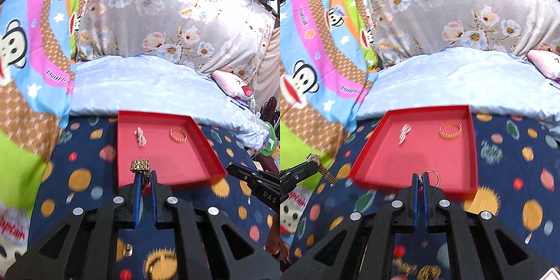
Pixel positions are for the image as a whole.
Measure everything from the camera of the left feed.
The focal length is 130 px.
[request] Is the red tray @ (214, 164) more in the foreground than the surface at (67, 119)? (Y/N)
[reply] Y
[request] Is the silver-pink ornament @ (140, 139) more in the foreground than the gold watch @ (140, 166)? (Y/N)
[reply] N
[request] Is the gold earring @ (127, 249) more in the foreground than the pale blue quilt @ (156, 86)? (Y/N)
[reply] Y
